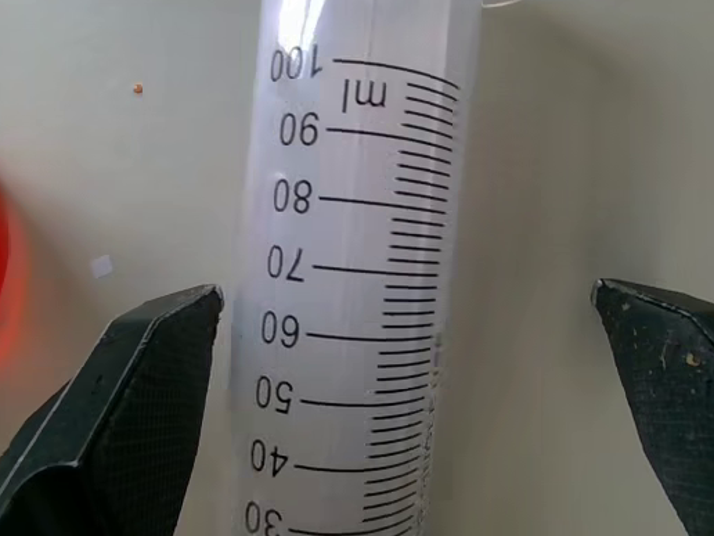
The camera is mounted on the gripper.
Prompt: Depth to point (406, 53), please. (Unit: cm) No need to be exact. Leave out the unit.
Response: 8

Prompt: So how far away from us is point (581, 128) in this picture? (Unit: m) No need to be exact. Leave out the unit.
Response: 0.11

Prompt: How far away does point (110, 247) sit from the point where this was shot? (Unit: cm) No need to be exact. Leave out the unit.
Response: 13

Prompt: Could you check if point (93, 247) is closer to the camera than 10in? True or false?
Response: true

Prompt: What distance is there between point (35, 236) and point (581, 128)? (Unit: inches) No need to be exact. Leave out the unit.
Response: 5

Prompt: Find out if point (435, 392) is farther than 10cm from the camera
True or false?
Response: false

